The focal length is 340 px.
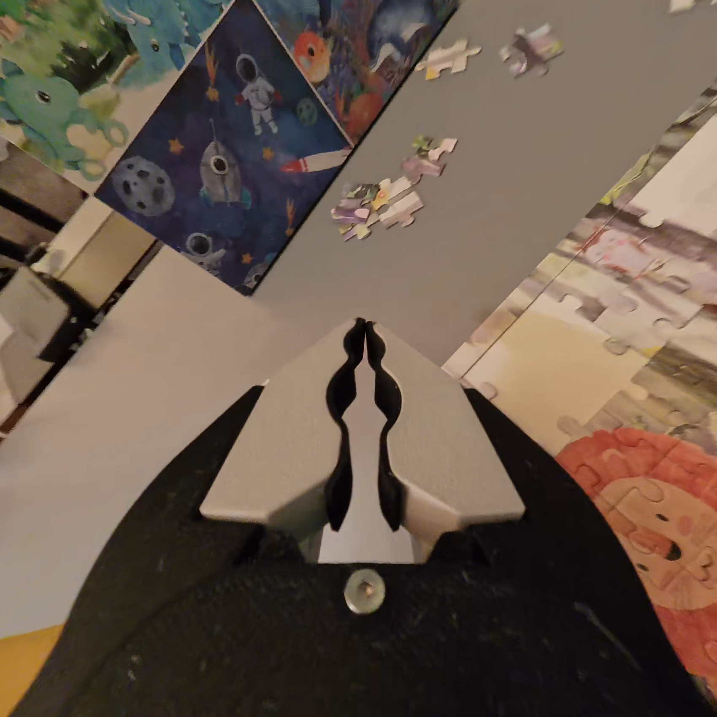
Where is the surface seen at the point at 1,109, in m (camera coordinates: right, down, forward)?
(-0.170, -0.119, 0.171)

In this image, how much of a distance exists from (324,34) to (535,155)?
0.543 ft

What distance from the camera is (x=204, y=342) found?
0.287 m

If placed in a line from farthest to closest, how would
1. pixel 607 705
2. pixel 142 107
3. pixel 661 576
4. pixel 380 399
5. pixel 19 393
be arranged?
pixel 19 393 → pixel 142 107 → pixel 661 576 → pixel 380 399 → pixel 607 705

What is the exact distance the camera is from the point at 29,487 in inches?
12.52

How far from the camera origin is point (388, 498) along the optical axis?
0.077m

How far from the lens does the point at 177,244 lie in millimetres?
236

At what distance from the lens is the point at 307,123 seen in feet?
0.827

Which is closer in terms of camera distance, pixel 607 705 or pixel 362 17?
pixel 607 705

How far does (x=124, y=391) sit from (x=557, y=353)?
0.339 m

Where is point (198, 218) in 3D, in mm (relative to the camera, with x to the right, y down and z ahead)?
(-109, -95, 237)

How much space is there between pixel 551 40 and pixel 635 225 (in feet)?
0.533

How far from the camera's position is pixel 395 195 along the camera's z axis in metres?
0.254

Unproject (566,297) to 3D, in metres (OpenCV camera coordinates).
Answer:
(0.118, -0.035, 0.189)

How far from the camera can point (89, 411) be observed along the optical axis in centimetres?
31.7

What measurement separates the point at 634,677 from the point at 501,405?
0.153 meters

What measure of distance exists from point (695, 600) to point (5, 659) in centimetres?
34.1

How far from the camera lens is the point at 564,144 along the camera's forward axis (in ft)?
0.700

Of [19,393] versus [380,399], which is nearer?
[380,399]

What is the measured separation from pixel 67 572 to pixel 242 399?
0.306 m

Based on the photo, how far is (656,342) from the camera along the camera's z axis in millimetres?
166

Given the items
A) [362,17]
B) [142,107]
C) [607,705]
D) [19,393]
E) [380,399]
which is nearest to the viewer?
[607,705]
